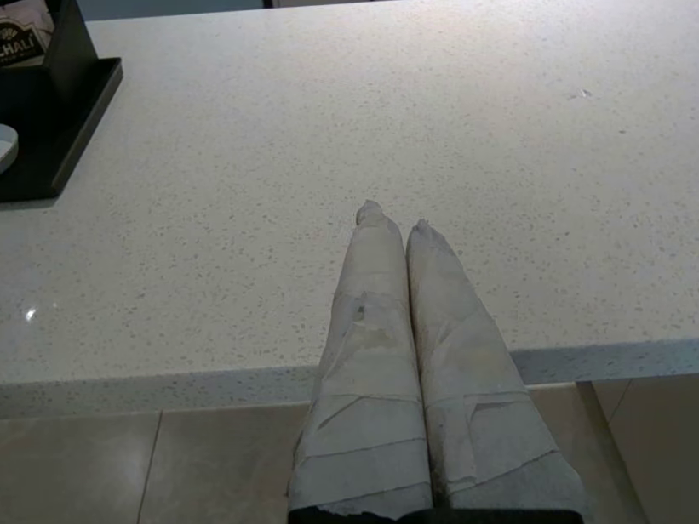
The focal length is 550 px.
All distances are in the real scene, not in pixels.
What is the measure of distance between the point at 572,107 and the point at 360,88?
214 millimetres

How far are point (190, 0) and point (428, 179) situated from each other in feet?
5.246

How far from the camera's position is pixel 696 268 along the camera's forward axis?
1.234 ft

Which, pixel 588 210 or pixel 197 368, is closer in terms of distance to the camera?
pixel 197 368

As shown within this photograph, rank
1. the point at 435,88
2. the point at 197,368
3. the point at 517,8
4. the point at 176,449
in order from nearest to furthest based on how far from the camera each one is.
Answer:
the point at 197,368 → the point at 435,88 → the point at 517,8 → the point at 176,449

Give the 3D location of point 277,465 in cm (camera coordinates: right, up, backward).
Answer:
(-15.3, -43.6, -115.4)

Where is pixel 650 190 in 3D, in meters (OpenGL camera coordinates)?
(0.242, 0.057, -0.436)

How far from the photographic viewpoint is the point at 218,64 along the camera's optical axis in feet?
2.116

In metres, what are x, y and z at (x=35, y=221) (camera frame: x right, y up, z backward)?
(-0.262, 0.033, -0.458)

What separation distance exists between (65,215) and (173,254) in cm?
11.7

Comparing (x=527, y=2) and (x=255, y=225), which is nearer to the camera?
(x=255, y=225)

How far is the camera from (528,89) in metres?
0.560

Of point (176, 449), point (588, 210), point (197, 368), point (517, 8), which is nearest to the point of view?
point (197, 368)

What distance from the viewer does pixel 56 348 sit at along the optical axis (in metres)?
0.360

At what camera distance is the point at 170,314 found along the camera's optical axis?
37.5cm

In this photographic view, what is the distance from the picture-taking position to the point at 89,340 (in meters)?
0.363

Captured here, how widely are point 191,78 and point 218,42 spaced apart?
92 millimetres

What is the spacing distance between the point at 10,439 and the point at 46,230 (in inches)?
40.59

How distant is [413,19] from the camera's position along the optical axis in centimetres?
70.2

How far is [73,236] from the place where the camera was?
440mm

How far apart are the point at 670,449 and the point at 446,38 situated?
31.36 inches

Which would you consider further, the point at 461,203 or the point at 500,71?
the point at 500,71

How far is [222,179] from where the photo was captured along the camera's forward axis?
48.3cm
